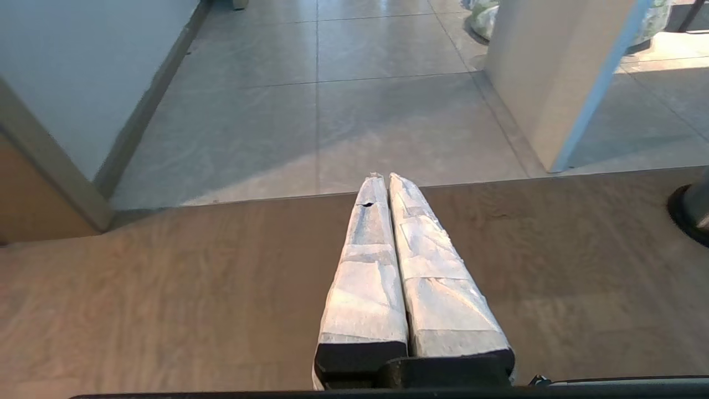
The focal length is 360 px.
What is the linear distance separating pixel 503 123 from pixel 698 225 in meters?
0.577

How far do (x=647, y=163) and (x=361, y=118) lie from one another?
2.896 ft

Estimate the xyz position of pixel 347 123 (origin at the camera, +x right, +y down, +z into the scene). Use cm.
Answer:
(-1.8, -28.2, 123.5)

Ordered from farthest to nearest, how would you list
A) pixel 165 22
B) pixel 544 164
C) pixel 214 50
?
pixel 214 50
pixel 165 22
pixel 544 164

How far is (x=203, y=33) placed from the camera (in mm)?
1780

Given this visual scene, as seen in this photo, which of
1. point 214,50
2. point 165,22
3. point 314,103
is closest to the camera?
point 314,103

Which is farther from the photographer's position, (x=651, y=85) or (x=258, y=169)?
(x=651, y=85)

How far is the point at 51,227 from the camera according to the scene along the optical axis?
0.897 m

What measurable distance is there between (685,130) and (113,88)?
5.980 feet

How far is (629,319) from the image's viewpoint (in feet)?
2.442

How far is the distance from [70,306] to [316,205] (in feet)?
1.990

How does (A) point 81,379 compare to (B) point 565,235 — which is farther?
(B) point 565,235

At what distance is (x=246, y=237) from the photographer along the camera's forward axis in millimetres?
920

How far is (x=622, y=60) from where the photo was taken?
1.458 metres

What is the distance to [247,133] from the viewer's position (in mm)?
1213

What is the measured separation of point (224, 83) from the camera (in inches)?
56.68

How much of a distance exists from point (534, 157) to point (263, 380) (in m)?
0.954

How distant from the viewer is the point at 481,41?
162.6 centimetres

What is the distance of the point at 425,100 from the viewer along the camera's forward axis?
4.318 ft

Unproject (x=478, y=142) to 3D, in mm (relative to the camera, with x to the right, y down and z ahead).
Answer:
(401, -201, 1144)

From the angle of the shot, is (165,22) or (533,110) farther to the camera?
(165,22)

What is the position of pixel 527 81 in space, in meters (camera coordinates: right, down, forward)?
(0.544, -0.387, 1.111)

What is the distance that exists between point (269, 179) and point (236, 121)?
0.344 metres
